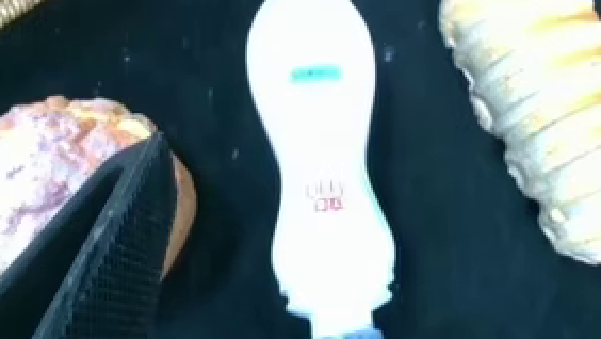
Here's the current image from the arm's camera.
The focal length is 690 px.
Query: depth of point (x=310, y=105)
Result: 9.8in.
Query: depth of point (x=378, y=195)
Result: 10.7in.
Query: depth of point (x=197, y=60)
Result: 11.4in.
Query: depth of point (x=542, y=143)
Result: 9.9in.
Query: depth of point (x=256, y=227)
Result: 10.5in.
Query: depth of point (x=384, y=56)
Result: 11.6in.
